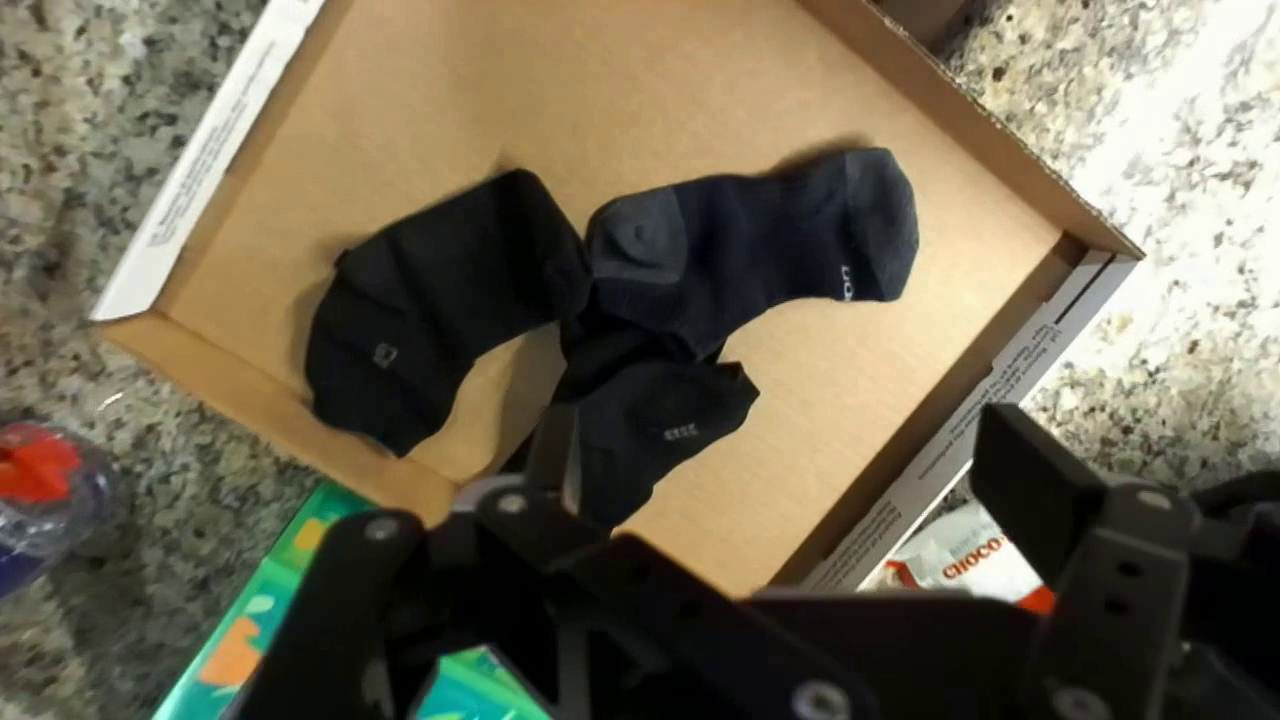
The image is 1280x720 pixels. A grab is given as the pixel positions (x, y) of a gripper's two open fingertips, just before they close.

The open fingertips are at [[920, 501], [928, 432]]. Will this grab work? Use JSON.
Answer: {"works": false, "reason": "slips"}

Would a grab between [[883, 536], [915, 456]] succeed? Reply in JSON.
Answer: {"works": false, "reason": "finger_hits_object"}

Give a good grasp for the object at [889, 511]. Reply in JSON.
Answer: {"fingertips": [[867, 474], [928, 520]]}

